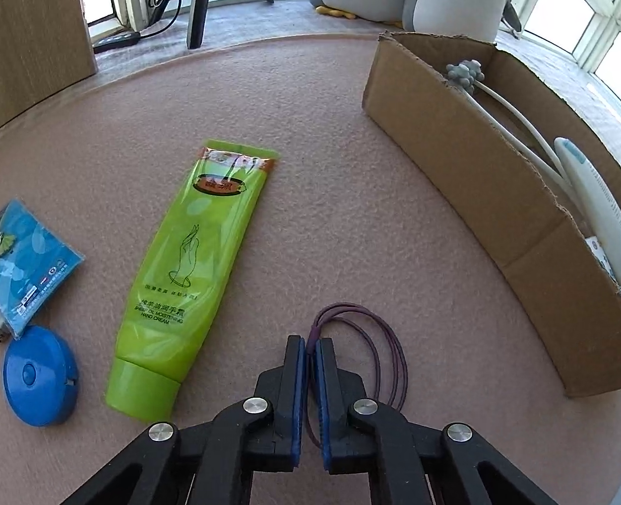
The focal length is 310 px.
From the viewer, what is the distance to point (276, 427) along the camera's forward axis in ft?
0.234

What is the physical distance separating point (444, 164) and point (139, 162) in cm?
18.7

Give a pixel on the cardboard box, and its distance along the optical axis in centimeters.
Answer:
[466, 175], 14.9 centimeters

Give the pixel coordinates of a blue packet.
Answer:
(23, 259)

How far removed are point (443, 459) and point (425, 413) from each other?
0.209 ft

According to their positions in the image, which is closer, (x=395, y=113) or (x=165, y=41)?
(x=395, y=113)

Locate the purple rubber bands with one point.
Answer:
[387, 353]

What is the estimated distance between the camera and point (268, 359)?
12.3cm

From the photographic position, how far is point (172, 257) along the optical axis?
12.5 cm

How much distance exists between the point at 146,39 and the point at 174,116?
206mm

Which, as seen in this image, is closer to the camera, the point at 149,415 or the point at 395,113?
the point at 149,415

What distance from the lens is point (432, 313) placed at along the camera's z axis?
140 millimetres

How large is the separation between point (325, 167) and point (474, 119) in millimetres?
90

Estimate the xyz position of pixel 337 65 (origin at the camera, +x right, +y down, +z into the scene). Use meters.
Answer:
(0.025, -0.173, 0.243)

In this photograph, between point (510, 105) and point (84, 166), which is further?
point (510, 105)

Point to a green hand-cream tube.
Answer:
[194,264]

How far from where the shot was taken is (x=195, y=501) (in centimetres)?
4.2

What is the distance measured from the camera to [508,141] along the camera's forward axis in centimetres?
11.5

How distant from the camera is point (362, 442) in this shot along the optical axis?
0.066 m

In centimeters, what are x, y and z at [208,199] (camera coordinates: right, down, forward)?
(-5.0, -2.7, 14.4)

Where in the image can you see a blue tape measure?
[41,383]

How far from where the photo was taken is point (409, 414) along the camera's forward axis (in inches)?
4.57
